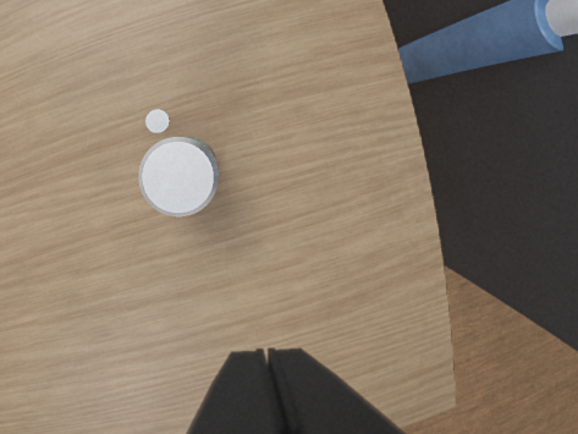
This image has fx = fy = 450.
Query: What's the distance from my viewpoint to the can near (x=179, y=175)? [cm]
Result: 34.9
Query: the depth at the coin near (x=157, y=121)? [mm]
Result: 451
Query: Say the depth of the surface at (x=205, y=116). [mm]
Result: 461
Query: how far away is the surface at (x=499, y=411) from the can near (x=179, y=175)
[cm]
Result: 174.5
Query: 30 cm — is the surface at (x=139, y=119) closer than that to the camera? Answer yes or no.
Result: No.
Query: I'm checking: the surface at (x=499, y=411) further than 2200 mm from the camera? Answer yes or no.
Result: No.
